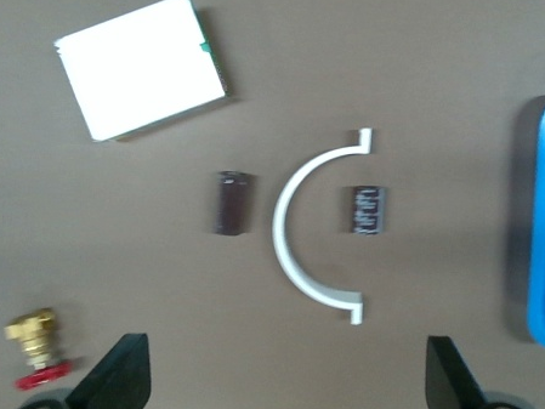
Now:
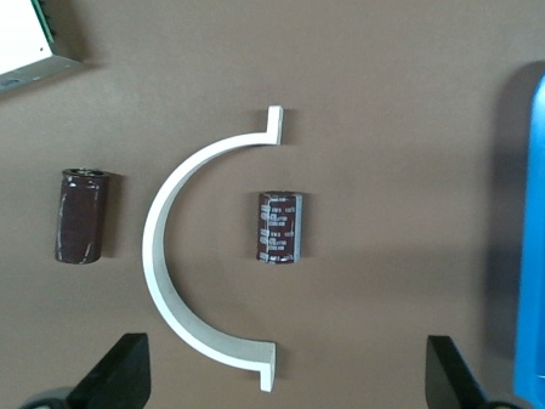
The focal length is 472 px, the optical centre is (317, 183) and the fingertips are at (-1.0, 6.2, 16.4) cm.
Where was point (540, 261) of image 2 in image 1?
out of view
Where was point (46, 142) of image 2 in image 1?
[203, 153]
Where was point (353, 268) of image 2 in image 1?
[417, 239]
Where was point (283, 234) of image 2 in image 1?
[373, 214]
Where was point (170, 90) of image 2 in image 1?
[290, 116]
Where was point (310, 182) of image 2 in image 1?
[387, 179]
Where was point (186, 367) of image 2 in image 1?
[300, 306]
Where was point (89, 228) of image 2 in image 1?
[238, 212]
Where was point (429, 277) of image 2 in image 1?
[468, 245]
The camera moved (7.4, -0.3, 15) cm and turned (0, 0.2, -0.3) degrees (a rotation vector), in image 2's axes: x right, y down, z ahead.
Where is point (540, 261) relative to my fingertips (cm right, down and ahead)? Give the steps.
Same point in image 1: out of view, so can't triangulate
Depth ~ 31.2 cm
Right of the camera ~ 14.9 cm
Down from the camera ~ 5.2 cm
From the fingertips = (right, down, depth) - fingertips = (14.9, 5.2, 31.2) - (-1.0, 6.2, 16.4) = (15.9, -1.0, 14.8) cm
Between the fingers? no
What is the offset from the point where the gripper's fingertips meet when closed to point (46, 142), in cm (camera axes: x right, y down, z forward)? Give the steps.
Same point in image 1: (203, 153)
Lens distortion: small
Corrected for the turn = (203, 153) rotated by (0, -0.2, 0.3) degrees = (201, 152)
Disparity in x = 201 - 46 = 155 px
Pixels from centre = 201 - 317 = -116 px
Depth = (focal length * move right - pixels from centre * move ahead) / disparity = (472 * 7.4 - (-116) * 15) / 155 = (3492.8 - (-1740)) / 155 = 5232.8 / 155 = 33.8 cm
Right of the camera ~ -19.6 cm
Down from the camera ~ -3.0 cm
From the fingertips = (right, down, depth) - fingertips = (-19.6, -3.0, 33.8) - (-1.0, 6.2, 16.4) = (-18.6, -9.2, 17.4) cm
Between the fingers? no
